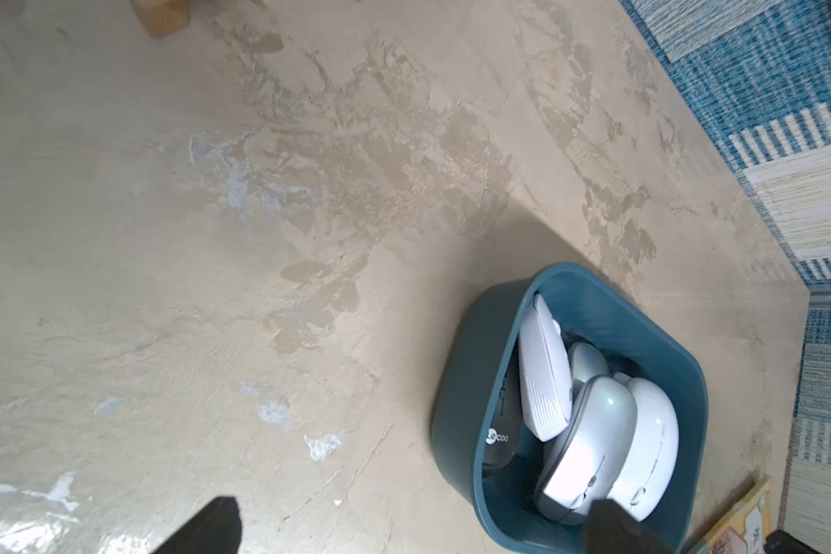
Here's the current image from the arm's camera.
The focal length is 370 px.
Sideways move to line up with the dark teal storage box at (594, 314), please. In cm, please. Digits only. Use signs: + is left. -13.5
Please estimate the fingertips' distance from the grey mouse at (590, 449). In cm, please. Digits only. 22.2
Ignoring left-right and up-down, how far ahead of the fingers along the tool axis is the dark teal storage box at (594, 314) (cm)? Digits only. 18.6
